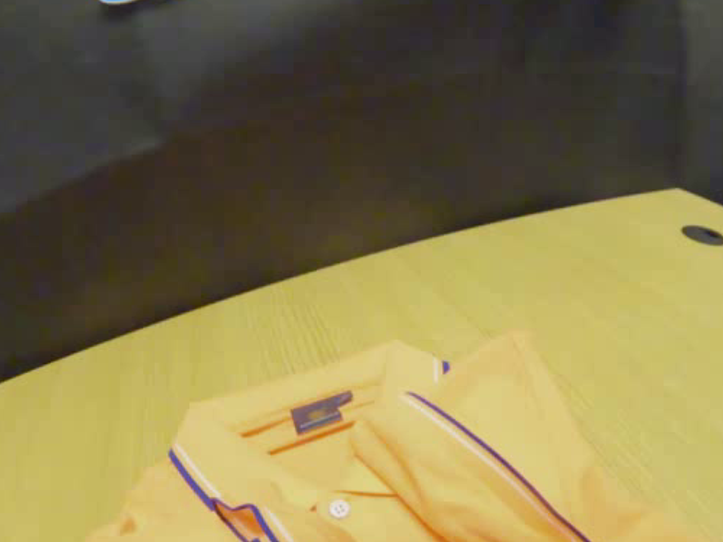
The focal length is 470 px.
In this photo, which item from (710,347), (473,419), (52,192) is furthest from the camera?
(52,192)

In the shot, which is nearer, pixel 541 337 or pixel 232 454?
pixel 232 454

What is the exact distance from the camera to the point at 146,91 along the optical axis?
15.24 inches

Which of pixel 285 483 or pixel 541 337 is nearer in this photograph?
pixel 285 483

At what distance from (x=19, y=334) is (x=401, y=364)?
42.4 cm

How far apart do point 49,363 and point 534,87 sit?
0.667m

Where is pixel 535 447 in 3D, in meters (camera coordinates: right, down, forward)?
(0.087, 0.094, 0.199)

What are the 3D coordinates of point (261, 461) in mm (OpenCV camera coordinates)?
(-61, 129, 250)

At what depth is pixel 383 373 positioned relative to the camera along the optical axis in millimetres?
309

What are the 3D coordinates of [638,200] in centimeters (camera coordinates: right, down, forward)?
(40.7, -14.3, 59.9)

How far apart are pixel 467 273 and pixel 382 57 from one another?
10.73 inches

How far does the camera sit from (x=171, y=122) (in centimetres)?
40.5

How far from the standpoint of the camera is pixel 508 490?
17.6 centimetres

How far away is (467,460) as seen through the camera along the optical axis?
0.636 feet

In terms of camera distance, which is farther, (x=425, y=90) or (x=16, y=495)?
(x=425, y=90)

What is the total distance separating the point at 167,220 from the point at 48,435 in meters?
0.261

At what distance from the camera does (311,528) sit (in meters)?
0.145

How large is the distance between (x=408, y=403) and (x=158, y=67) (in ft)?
1.346

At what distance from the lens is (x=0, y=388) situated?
40.1 centimetres

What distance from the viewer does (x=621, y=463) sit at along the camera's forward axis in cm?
21.3

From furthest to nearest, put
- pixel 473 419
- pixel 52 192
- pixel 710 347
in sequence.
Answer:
pixel 52 192
pixel 710 347
pixel 473 419

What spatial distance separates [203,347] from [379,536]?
0.277 m

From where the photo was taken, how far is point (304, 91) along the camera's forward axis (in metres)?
0.434
